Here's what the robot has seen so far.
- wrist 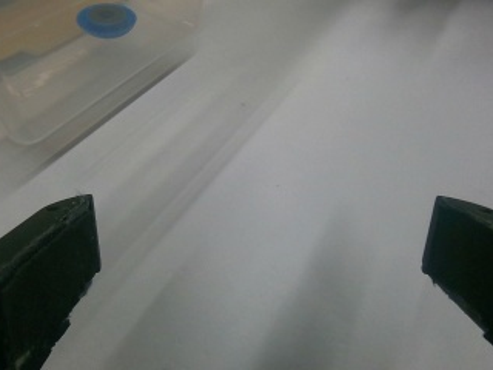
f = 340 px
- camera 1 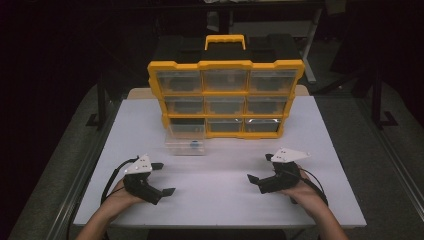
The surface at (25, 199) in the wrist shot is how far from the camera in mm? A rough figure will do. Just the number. 139
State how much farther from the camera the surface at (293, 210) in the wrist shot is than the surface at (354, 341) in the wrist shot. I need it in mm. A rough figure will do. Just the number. 29
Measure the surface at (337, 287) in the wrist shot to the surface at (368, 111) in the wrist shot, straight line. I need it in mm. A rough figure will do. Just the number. 110
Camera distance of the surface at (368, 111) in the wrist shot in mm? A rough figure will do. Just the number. 197
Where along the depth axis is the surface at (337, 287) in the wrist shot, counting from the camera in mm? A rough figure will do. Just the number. 135
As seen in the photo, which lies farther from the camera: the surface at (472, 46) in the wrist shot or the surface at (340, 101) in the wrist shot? surface at (472, 46) in the wrist shot
